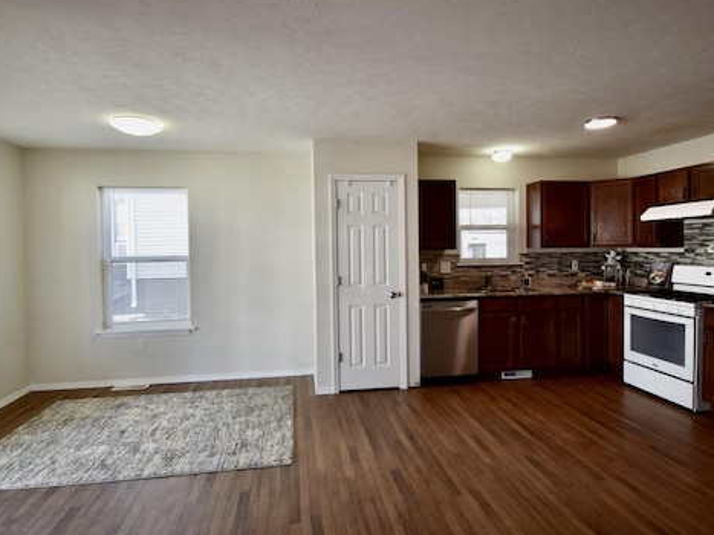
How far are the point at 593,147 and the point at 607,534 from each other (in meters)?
3.73

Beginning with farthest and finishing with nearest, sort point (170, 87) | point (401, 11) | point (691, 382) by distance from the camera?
point (691, 382)
point (170, 87)
point (401, 11)

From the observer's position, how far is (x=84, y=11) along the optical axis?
173cm

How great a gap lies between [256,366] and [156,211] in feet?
6.66

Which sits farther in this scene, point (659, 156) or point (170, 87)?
point (659, 156)

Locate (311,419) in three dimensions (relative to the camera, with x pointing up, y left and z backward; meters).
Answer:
(-1.28, 0.39, -3.45)

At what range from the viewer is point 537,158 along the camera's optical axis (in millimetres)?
4826

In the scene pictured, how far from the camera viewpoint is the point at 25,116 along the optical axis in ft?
10.4

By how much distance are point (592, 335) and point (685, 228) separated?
4.82ft

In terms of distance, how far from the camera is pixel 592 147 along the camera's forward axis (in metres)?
4.33

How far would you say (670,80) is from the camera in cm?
252

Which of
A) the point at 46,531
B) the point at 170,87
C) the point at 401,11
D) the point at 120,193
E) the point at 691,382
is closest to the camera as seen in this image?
the point at 401,11

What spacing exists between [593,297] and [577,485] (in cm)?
254

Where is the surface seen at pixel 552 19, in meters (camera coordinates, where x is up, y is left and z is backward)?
(1.14, -0.90, -1.81)

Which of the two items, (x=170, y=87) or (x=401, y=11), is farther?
(x=170, y=87)

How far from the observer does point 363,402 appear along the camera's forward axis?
3797 millimetres

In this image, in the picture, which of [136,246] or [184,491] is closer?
[184,491]

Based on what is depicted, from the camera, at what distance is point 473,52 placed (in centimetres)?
214

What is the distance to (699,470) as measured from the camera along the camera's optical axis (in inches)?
102

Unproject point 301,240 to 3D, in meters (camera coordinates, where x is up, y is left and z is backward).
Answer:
(0.31, 0.63, -4.57)

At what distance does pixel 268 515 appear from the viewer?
2.24m

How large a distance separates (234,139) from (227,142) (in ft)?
0.52

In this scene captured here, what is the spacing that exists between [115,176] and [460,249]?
12.9 ft
